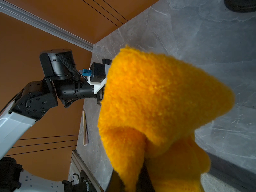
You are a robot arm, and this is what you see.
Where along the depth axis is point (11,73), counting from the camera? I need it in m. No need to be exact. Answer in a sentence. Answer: I'd say 0.58 meters.
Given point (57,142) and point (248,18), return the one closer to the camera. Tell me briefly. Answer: point (248,18)
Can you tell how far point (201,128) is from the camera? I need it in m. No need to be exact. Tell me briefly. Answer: About 0.23 meters from the camera.
